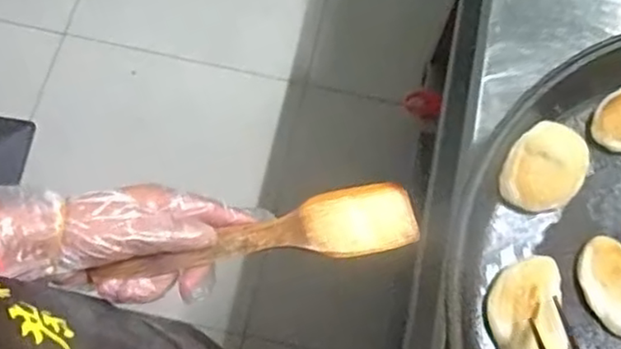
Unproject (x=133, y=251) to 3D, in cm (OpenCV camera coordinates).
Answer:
(-11.4, 5.0, 42.0)

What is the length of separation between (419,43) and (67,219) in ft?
3.842

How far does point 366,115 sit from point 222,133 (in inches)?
13.38

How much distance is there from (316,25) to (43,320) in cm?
136.3

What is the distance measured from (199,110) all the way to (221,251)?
111.2 centimetres

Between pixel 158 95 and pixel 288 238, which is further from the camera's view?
pixel 158 95

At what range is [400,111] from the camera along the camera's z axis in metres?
1.405

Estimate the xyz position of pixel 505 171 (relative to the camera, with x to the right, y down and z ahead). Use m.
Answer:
(0.170, -0.003, 0.575)

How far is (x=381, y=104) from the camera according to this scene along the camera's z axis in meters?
1.437

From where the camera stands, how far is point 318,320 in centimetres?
132.9

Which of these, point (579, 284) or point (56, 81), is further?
point (56, 81)

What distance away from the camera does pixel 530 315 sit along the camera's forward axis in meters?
0.539

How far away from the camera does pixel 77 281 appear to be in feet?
1.430

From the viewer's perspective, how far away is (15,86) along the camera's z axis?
1.513m

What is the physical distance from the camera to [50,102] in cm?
150.6

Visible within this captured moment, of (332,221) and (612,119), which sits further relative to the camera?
(612,119)

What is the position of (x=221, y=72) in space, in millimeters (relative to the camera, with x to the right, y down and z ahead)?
(-209, -240, 1538)

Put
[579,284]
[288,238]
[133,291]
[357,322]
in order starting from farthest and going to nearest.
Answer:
[357,322] > [579,284] > [288,238] > [133,291]

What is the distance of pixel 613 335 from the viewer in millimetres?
553

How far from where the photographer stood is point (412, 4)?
1508mm

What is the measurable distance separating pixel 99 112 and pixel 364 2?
681 mm

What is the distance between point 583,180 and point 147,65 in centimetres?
117.1

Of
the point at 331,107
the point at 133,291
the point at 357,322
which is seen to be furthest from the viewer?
the point at 331,107
